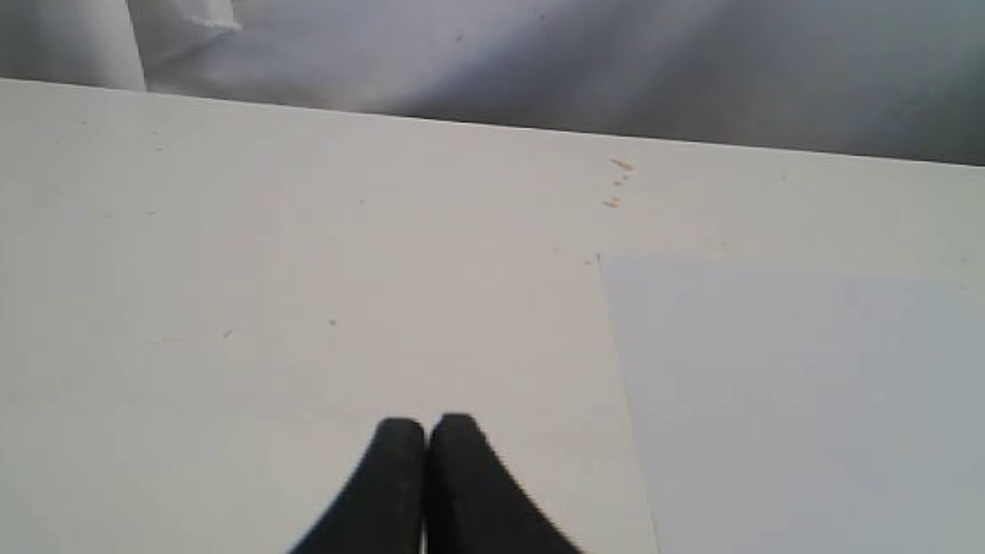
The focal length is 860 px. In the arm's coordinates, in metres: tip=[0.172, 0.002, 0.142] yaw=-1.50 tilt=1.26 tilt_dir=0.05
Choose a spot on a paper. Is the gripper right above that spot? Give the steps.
Paper: at (810, 461)
Where the gripper would land: below the image
Offset right in the image ≈ 0.193 m
Offset up in the image ≈ 0.191 m
Image right, in the arm's axes = (cos(yaw), sin(yaw)) = (cos(-1.50), sin(-1.50)) = (0.071, -0.997)
Image up, in the arm's axes = (-sin(yaw), cos(yaw)) = (0.997, 0.071)
Move = offset right × image right + offset up × image up = 0.193 × (0.071, -0.997) + 0.191 × (0.997, 0.071) = (0.204, -0.179) m
Goal = tip + move = (0.172, 0.002) + (0.204, -0.179) = (0.376, -0.177) m
Distance to move = √(0.204² + (-0.179)²) = 0.271 m
Lined up (within 0.02 m)? 0.271 ≥ 0.02, so no
